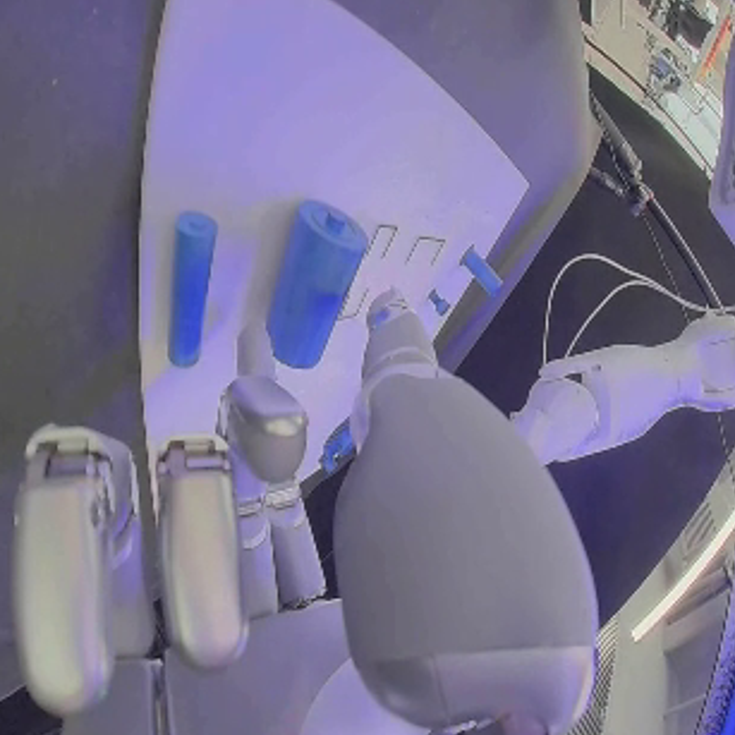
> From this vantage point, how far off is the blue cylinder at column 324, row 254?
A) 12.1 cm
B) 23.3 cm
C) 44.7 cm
A)
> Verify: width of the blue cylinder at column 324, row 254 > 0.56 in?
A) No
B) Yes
B)
